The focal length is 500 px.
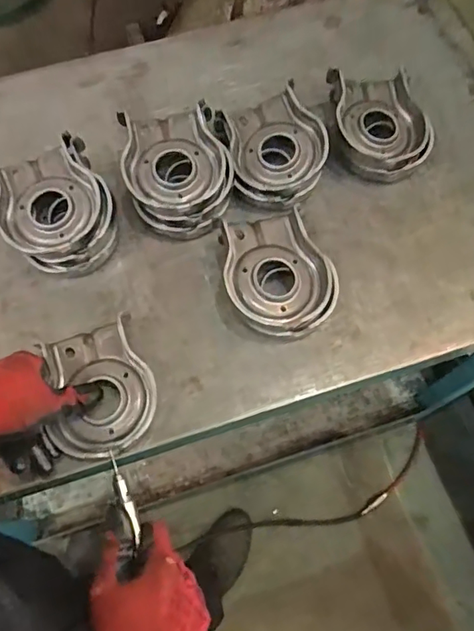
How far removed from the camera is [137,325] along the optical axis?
1.668ft

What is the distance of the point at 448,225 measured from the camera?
0.541m

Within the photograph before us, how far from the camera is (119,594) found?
0.375 metres

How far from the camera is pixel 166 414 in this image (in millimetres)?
471

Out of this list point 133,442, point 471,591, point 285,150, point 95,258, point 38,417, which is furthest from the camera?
point 471,591

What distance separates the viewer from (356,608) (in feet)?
3.607

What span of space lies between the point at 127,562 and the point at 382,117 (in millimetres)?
526

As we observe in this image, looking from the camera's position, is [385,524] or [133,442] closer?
[133,442]

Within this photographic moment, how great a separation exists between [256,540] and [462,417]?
1.755ft

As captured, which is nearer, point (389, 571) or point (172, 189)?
point (172, 189)

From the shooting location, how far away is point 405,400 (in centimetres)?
107.2

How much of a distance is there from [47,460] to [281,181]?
358 mm

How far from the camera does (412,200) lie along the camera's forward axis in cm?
55.4

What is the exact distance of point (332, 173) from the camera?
1.828 ft

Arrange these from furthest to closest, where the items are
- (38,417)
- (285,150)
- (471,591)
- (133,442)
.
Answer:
(471,591) → (285,150) → (133,442) → (38,417)

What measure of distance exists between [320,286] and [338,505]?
0.807 metres

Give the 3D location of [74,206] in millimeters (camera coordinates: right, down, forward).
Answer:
(-165, -110, 510)

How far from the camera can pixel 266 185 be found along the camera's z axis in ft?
1.766

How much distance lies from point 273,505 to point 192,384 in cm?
76.1

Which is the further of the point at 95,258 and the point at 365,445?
the point at 365,445

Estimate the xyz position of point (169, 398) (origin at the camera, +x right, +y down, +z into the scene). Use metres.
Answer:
(-0.064, 0.079, 0.477)

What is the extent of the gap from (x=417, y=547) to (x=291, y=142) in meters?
0.920

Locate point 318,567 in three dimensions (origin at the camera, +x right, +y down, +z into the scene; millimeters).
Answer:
(178, 550, 1097)
